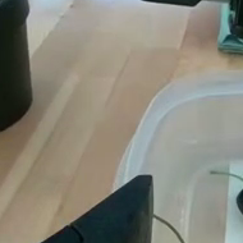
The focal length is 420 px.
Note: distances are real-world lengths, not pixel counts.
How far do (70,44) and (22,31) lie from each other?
120 mm

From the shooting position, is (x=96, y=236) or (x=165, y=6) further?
(x=165, y=6)

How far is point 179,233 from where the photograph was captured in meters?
0.228

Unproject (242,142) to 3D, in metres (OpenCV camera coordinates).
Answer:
(0.084, 0.015, 0.280)

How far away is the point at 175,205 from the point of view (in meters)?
0.243

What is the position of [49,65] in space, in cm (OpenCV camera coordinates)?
(-6.4, -5.1, 39.1)

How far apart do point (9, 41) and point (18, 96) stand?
4.9 centimetres

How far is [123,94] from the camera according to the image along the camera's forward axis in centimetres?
34.4

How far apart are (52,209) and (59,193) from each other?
0.042 feet

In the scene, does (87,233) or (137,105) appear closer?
(87,233)

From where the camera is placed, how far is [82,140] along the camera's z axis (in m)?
0.302

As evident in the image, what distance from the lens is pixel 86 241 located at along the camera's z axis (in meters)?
0.071

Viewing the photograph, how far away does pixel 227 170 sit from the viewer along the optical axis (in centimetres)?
26.3

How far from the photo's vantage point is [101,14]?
45.9 cm

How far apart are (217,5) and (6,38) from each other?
0.841 feet

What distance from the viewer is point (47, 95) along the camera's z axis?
1.159 ft

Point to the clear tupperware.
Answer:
[151, 131]

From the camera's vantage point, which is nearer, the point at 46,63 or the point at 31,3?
the point at 46,63
